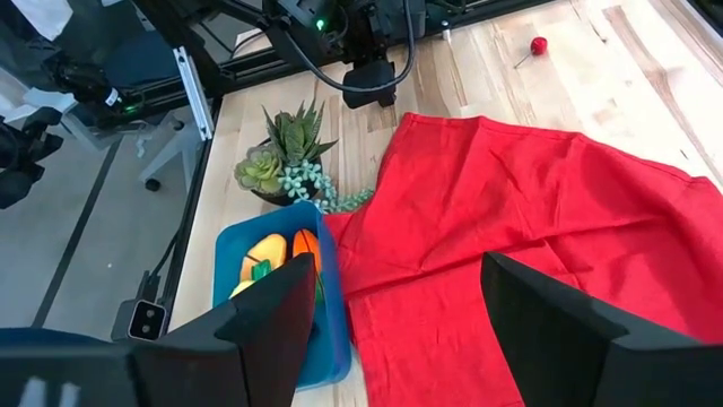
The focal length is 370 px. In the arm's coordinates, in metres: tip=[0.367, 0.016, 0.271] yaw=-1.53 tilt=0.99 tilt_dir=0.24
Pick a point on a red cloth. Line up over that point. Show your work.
Red cloth: pixel (533, 193)
Going straight down, the gripper lands at: (469, 393)
Offset right in the image ≈ 0.098 m
Offset up in the image ≈ 0.192 m
Image right, in the arm's axes = (cos(yaw), sin(yaw)) = (cos(-1.53), sin(-1.53)) = (0.041, -0.999)
Image up, in the arm's axes = (-sin(yaw), cos(yaw)) = (0.999, 0.041)
Move = offset right * image right + offset up * image up = 0.098 * (0.041, -0.999) + 0.192 * (0.999, 0.041) = (0.196, -0.090) m
New position = tip + move = (0.367, 0.016) + (0.196, -0.090) = (0.563, -0.074) m
Length of the move = sqrt(0.196^2 + (-0.090)^2) = 0.216 m
Already lined up (within 0.02 m)? 0.216 >= 0.02, so no
